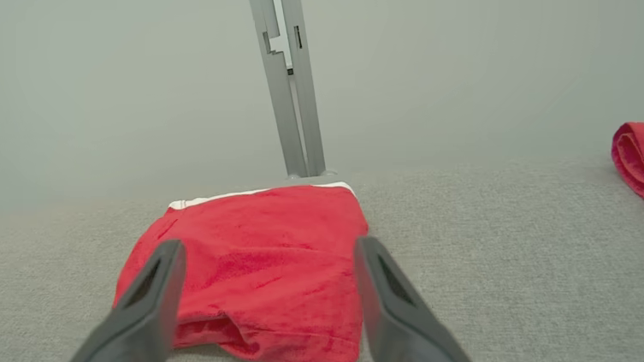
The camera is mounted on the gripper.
Q1. Under 6.3 in from the camera, the point at column 43, row 313? (Y/N)
A1. N.

Q2. I'd like the distance from the camera to the point at column 489, row 275. Answer in inches.
A2. Roughly 11.6 in.

Q3. Depth estimate for the point at column 581, row 42, please. Answer in inches.
A3. Roughly 26.9 in.

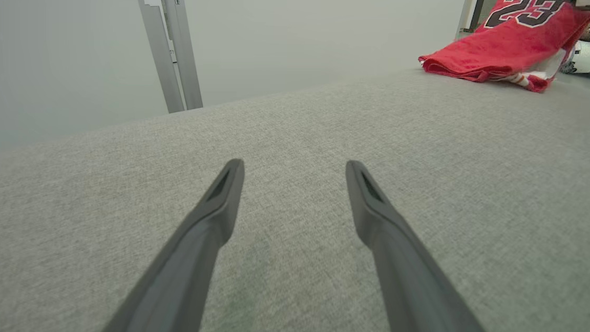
Q4. Under 2 in from the camera, the point at column 64, row 261? (Y/N)
A4. N.

Q5. I'd like the distance from the camera to the point at column 187, row 135. Answer in inches.
A5. Roughly 8.5 in.

Q6. Depth estimate for the point at column 199, row 52, please. Answer in inches.
A6. Roughly 20.9 in.

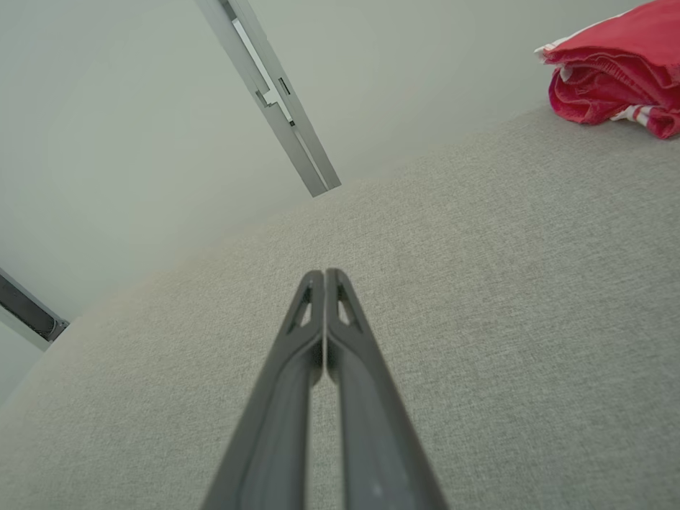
Q7. Under 20 in from the camera, the point at column 663, row 170? (Y/N)
A7. Y.

Q8. I'd like the distance from the camera to the point at column 559, row 302. Answer in inches.
A8. Roughly 8.2 in.

Q9. Depth estimate for the point at column 99, row 450, please. Answer in inches.
A9. Roughly 11.4 in.

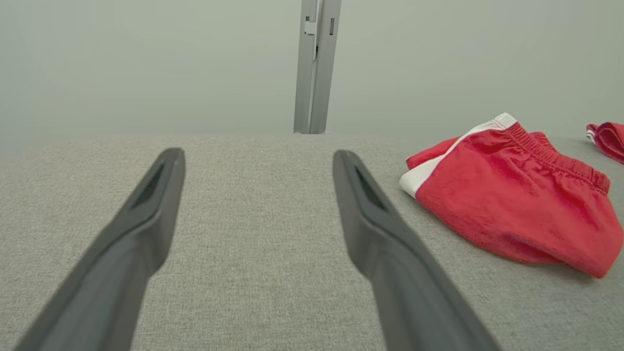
Q10. Under 20 in from the camera, the point at column 598, row 75? (Y/N)
A10. N.

Q11. I'd like the distance from the camera to the point at column 380, row 111. Answer in inches.
A11. Roughly 35.1 in.

Q12. Depth estimate for the point at column 205, row 237, please. Answer in inches.
A12. Roughly 12.7 in.

